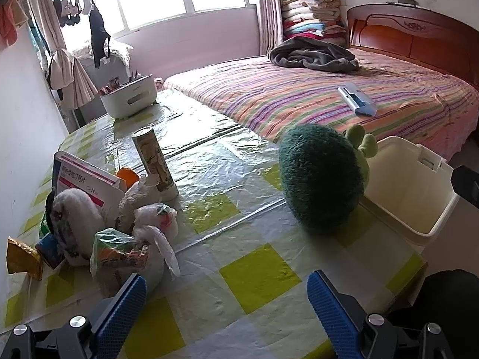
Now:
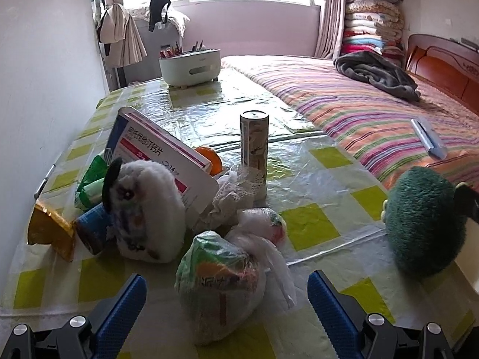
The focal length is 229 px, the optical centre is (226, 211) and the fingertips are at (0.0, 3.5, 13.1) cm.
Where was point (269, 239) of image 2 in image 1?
[154, 226]
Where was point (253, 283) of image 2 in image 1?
[142, 260]
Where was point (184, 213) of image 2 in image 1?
[103, 222]
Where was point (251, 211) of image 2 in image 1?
[143, 207]
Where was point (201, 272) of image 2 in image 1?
[99, 257]
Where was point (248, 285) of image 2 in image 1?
[138, 263]
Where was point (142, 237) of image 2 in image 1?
[74, 245]
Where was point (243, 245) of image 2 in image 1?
[138, 234]
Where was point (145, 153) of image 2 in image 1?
[75, 184]
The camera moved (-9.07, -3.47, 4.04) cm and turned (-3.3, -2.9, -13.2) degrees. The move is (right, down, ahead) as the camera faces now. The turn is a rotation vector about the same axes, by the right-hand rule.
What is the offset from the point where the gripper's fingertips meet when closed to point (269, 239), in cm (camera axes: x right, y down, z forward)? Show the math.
Same point in image 1: (154, 226)
Lens distortion: small
Corrected for the turn = (154, 226) rotated by (3.3, 2.9, 13.2) degrees = (166, 198)
Shift in x = 166 − 269 = -103 px
Pixels from centre = 166 − 226 = -60 px
Depth = (focal length × move right − pixels from centre × move ahead) / shift = (229 × (-9.07) − (-60) × 4.04) / (-103) = (-2077.03 − (-242.4)) / (-103) = -1834.63 / (-103) = 17.8 cm
Right of the camera = (x − centre x) × depth / focal length = (269 − 226) × 17.8 / 229 = 3.3 cm
Down from the camera = (y − centre y) × depth / focal length = (239 − 211) × 17.8 / 229 = 2.2 cm
From the fingertips = (right, down, depth) − fingertips = (3.3, 2.2, 17.8) − (0.0, 3.5, 13.1) = (3.3, -1.3, 4.7) cm
Would closing now pinch that exact spot? no
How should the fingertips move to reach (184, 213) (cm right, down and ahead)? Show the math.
Same point in image 1: (103, 222)
Lens distortion: too large to triangulate
Depth by eye ≈ 20.2 cm
Right of the camera = (x − centre x) × depth / focal length = (184 − 226) × 20.2 / 229 = -3.7 cm
Down from the camera = (y − centre y) × depth / focal length = (213 − 211) × 20.2 / 229 = 0.2 cm
From the fingertips = (right, down, depth) − fingertips = (-3.7, 0.2, 20.2) − (0.0, 3.5, 13.1) = (-3.7, -3.3, 7.1) cm
Would closing now pinch that exact spot? no
